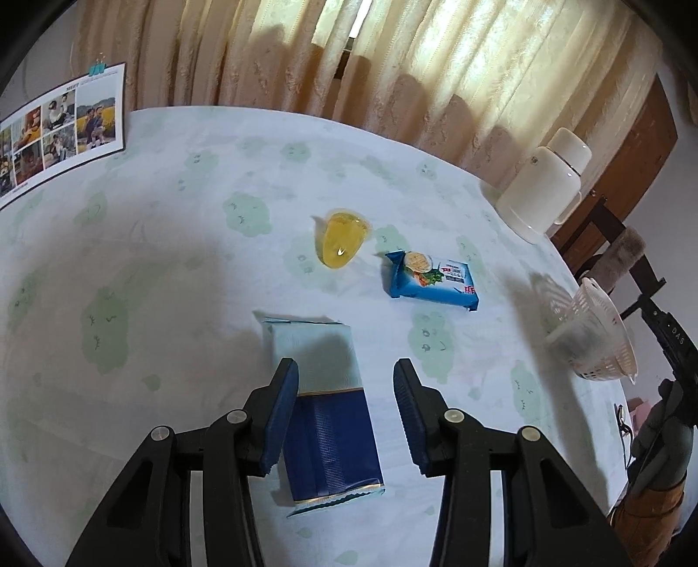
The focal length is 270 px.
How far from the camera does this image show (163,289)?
16.4 cm

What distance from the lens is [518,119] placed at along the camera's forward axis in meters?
0.744

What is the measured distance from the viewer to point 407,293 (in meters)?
0.226

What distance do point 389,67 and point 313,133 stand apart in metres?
0.457

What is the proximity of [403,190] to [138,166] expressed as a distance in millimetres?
367

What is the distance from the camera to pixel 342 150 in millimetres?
379

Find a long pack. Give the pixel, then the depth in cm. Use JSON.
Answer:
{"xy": [323, 414], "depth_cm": 12.8}

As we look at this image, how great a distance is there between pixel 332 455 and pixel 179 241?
0.199m

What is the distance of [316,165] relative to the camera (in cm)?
32.7

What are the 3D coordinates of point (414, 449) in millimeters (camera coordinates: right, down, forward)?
(22, 51, 77)

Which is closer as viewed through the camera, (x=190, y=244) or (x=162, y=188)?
(x=190, y=244)

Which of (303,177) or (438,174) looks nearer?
(303,177)

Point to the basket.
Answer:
(598,340)

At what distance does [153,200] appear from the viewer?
0.208 m

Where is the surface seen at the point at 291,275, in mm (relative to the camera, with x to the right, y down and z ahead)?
(-45, -16, 209)

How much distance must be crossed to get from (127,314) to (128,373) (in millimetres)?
44

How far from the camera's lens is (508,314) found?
0.906 ft

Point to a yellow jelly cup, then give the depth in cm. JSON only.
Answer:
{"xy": [341, 242], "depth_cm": 22.0}

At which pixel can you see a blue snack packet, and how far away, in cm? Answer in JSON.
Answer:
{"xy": [430, 279], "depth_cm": 23.3}

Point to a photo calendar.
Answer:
(60, 127)

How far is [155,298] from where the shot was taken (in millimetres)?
158

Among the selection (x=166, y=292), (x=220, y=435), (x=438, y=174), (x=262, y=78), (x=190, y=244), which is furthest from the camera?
(x=262, y=78)
